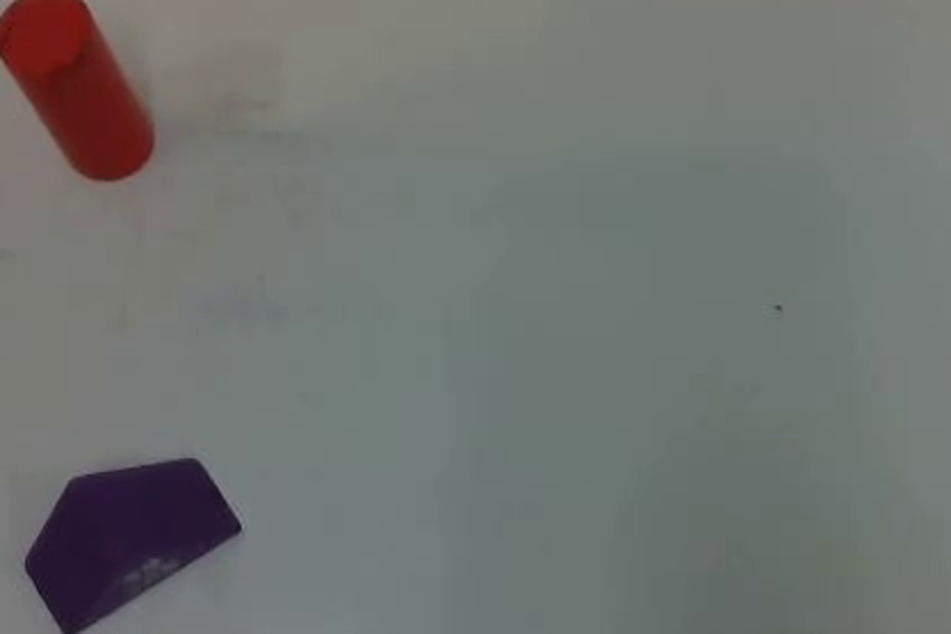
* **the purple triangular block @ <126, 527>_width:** 1.4 inches.
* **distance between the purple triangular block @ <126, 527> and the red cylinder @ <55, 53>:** 5.6 inches.
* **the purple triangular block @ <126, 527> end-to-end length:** 2.3 inches.
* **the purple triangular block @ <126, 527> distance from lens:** 15.4 inches.
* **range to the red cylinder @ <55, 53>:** 16.1 inches.
